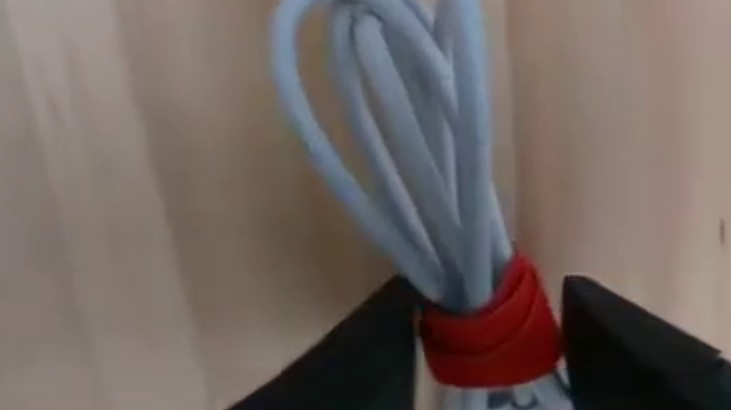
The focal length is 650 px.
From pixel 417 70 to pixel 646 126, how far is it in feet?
0.15

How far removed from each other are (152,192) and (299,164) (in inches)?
0.92

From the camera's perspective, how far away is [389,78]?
0.290 feet

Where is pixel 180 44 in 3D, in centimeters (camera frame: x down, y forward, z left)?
(-2.3, 9.6, 2.6)

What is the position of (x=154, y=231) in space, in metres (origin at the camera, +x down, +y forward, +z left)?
(0.004, 0.107, 0.033)

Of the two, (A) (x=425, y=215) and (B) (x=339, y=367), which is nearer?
(B) (x=339, y=367)

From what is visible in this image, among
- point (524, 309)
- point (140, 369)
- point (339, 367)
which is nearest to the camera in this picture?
point (339, 367)

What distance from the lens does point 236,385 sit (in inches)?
4.55

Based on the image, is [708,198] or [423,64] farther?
[708,198]

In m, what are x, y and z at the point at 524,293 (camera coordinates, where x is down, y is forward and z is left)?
(0.013, 0.094, -0.024)

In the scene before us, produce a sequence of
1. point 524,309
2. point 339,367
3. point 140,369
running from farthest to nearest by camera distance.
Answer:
point 140,369, point 524,309, point 339,367

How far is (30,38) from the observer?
0.10 metres

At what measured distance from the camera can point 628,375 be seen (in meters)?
0.08

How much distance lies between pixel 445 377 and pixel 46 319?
0.07 metres

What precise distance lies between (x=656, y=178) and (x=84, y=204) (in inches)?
3.74

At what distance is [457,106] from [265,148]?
31 mm

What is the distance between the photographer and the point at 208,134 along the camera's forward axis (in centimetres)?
10.0

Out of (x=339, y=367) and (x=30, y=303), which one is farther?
(x=30, y=303)

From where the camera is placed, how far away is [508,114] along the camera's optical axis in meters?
0.10

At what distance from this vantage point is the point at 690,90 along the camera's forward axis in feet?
0.35

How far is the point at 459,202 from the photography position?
0.09 metres

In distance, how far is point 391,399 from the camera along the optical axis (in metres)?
0.08

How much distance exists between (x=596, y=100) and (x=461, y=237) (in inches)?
1.39
